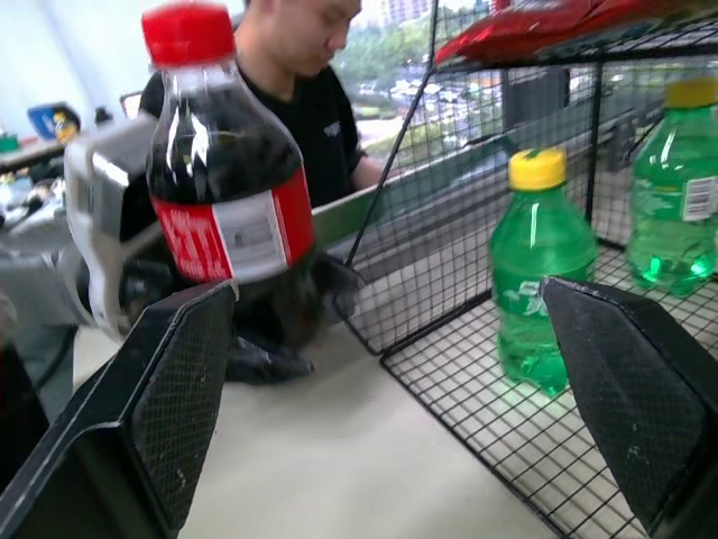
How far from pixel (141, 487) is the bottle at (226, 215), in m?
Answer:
0.121 m
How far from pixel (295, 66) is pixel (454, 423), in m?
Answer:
0.660 m
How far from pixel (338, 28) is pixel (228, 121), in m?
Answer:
0.618 m
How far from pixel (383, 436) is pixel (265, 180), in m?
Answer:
0.193 m
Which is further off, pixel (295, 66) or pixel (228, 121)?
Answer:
Pixel (295, 66)
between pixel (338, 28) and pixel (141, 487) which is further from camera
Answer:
Pixel (338, 28)
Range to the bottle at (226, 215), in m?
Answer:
0.170 m
